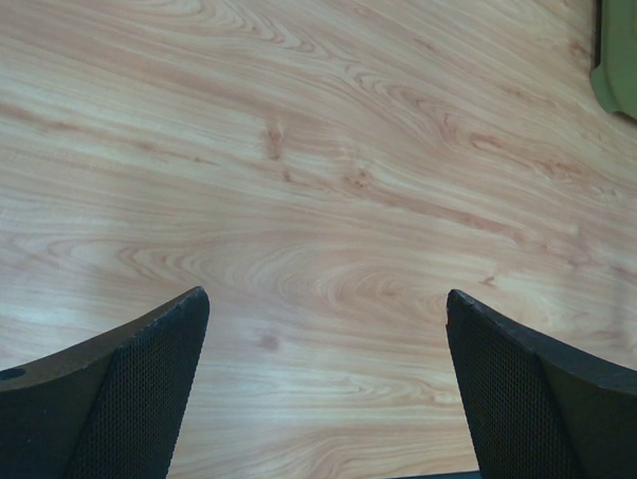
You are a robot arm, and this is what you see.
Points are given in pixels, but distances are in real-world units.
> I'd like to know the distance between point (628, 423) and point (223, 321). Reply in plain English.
The distance separating point (628, 423) and point (223, 321) is roughly 29.8 centimeters.
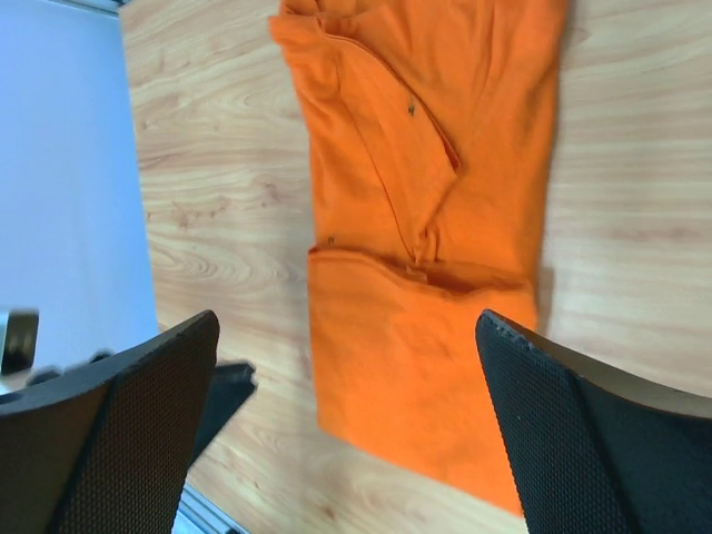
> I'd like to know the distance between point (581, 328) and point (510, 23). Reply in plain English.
The distance separating point (581, 328) and point (510, 23) is roughly 19.3 centimeters.
